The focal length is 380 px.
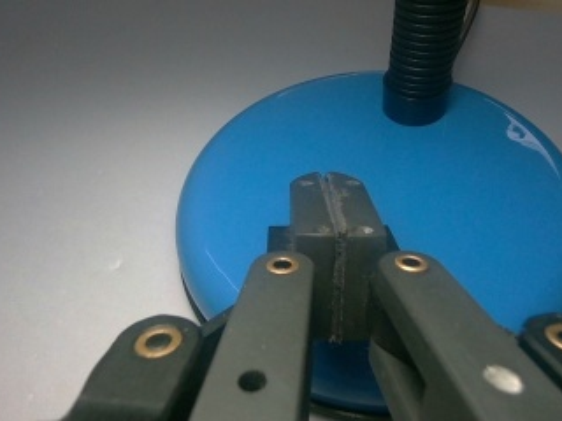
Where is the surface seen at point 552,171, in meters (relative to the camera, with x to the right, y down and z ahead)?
(0.088, -0.013, 0.120)

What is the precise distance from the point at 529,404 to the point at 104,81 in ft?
0.834

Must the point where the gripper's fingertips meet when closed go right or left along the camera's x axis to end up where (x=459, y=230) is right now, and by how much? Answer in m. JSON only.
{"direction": "right", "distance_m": 0.039}

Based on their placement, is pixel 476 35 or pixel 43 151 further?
pixel 476 35

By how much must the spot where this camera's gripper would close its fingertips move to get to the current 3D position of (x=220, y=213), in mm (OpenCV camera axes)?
(-33, -6, 12)

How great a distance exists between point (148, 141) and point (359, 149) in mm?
111

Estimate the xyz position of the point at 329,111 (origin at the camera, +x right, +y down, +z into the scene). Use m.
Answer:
(0.019, -0.039, 0.149)

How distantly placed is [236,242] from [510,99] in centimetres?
15.5

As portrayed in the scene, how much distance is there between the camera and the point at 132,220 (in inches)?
6.29

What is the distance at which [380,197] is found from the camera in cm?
12.0

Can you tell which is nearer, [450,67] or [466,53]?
[450,67]

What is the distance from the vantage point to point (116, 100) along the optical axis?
21.9cm

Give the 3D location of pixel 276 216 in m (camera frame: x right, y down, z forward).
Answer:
(-0.001, 0.002, 0.120)

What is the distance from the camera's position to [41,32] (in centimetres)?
29.0

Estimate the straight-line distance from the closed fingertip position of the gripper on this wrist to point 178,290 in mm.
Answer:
59

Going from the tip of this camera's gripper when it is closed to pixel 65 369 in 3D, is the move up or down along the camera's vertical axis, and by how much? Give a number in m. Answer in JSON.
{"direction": "down", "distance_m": 0.044}

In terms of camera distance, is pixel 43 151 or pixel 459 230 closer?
pixel 459 230

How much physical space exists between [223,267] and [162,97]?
0.459 ft

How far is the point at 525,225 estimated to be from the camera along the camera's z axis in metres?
0.109

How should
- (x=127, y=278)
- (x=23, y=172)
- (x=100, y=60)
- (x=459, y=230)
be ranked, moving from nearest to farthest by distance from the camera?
(x=459, y=230)
(x=127, y=278)
(x=23, y=172)
(x=100, y=60)

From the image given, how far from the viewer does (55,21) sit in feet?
0.985

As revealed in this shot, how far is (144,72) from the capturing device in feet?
0.772

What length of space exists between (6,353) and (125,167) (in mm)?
87

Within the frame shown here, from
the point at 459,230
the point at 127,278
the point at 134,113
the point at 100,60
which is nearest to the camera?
the point at 459,230

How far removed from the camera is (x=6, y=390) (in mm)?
120

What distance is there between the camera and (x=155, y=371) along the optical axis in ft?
0.170

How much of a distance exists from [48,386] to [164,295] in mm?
42
